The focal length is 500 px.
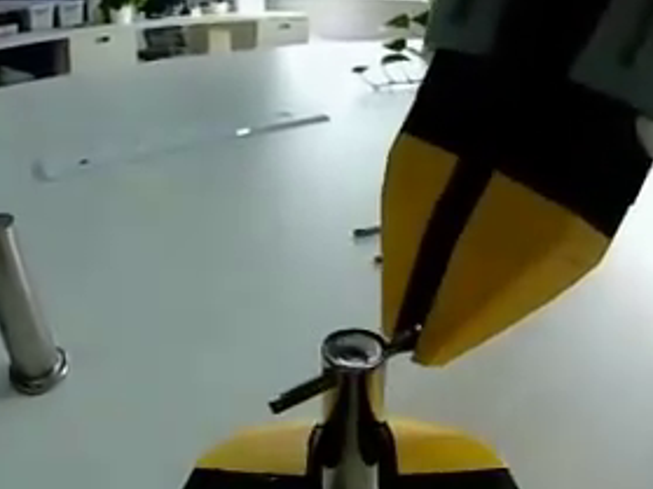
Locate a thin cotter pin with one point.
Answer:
(307, 391)

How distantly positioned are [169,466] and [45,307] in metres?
0.112

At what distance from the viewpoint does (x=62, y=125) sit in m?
0.487

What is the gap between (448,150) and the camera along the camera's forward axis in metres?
0.102

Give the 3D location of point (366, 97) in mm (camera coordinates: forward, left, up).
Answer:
(610, -51, 187)

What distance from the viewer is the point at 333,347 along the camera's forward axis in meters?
0.104

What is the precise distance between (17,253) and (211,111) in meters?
0.417

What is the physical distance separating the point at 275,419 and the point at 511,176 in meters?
0.113

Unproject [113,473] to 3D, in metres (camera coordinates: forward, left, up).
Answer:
(0.133, 0.066, -0.073)

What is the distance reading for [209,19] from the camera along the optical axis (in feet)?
10.284

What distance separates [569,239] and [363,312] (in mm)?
139

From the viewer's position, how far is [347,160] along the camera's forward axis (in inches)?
15.32

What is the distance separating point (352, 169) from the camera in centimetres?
37.2

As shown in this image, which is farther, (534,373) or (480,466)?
(534,373)

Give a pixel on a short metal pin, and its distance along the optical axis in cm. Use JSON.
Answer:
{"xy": [349, 424], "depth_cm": 10.4}

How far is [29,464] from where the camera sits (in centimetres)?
12.9

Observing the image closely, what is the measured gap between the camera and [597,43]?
0.079m

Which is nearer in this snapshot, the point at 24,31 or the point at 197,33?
the point at 197,33

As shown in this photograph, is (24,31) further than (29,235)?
Yes
